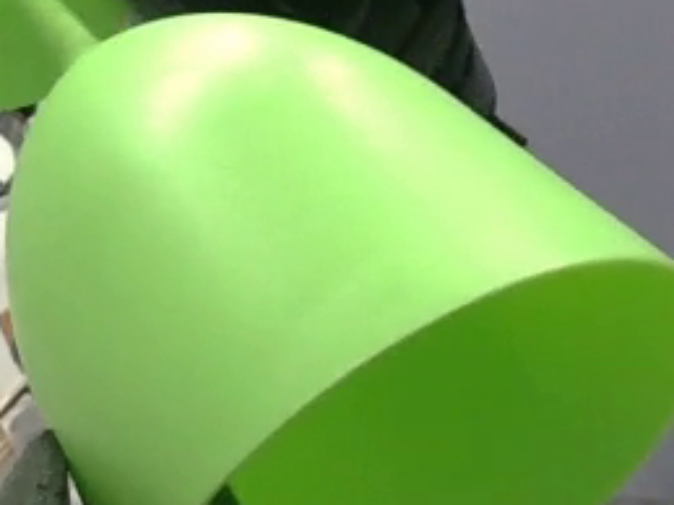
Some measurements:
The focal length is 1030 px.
Of the spot at pixel (188,456) and the spot at pixel (420,24), nearest the camera position is the spot at pixel (188,456).
In this image, the depth of the spot at pixel (607,97) is roughly 70.6 centimetres.
The range from the camera to the spot at pixel (638,128) is 70.8 centimetres.
The camera sees the spot at pixel (196,318) at a depth of 11.6 centimetres.
From the viewpoint of this photo, the spot at pixel (534,50) is 71.1 centimetres away.
The spot at pixel (448,378) has a depth from the camera of 17.4 centimetres.
